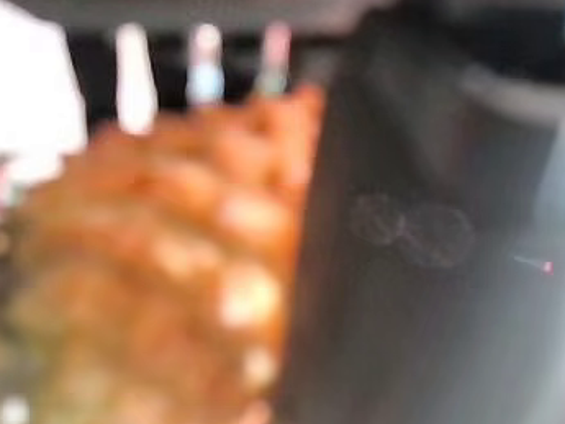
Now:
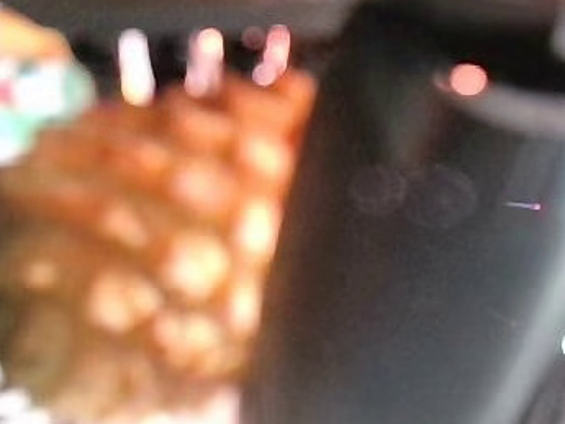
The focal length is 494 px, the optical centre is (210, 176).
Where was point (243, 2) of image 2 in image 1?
on the gripper
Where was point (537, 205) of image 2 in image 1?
moved
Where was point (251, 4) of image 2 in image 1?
on the gripper
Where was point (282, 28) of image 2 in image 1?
on the gripper
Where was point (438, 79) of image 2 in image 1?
on the gripper
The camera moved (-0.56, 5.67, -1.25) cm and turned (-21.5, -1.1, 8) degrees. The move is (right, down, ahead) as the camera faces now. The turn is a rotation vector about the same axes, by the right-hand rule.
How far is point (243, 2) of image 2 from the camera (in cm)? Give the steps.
In image 1: it moves with the camera, so can't triangulate
Depth by eye ≈ 6.4 cm
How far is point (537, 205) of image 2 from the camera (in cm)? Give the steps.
In image 1: it moved, so can't triangulate
Depth by eye ≈ 3.8 cm
